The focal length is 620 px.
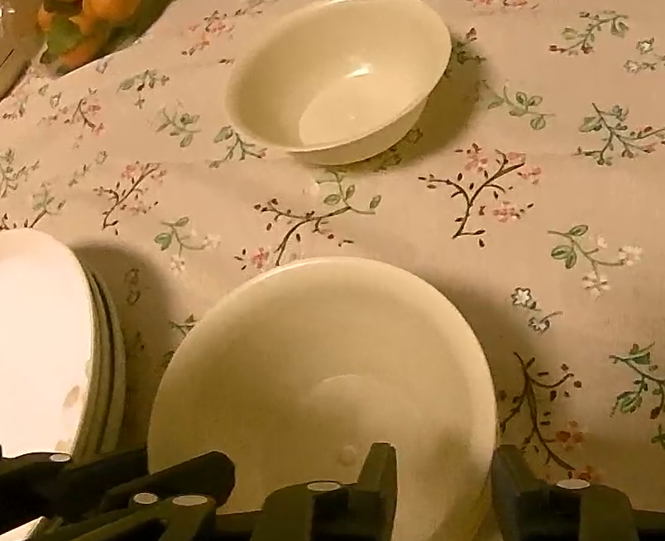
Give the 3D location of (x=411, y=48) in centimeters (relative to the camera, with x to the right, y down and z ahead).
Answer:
(3.9, -11.8, 30.9)

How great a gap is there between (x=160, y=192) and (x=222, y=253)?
0.219 ft

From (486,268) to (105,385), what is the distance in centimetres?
17.1

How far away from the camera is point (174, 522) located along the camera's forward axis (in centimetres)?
8.2

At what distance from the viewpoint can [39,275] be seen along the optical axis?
29.3 cm

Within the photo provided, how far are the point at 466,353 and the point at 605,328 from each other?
0.101 metres

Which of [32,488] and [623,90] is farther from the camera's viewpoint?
[623,90]

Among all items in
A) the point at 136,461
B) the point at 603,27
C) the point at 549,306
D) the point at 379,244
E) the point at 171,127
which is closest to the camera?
the point at 136,461

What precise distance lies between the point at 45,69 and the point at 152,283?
27.4 centimetres

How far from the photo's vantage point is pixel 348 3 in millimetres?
318

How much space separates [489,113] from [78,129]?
11.03 inches

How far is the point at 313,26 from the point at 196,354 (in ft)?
0.692

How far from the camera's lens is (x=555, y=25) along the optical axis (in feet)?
1.052

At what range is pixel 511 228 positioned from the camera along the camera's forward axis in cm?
26.5

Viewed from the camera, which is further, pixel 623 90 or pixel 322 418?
pixel 623 90

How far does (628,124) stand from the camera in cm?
27.4

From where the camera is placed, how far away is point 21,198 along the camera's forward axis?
1.241 feet

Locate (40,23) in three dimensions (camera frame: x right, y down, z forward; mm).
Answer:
(-254, -207, 448)

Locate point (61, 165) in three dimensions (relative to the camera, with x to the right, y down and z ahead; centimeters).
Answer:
(-18.9, -7.3, 39.1)

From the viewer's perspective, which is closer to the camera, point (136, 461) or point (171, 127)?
point (136, 461)

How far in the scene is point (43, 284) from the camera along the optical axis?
29.1 cm

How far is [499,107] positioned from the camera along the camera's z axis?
0.301m

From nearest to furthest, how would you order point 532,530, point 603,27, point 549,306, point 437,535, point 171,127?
point 532,530 < point 437,535 < point 549,306 < point 603,27 < point 171,127
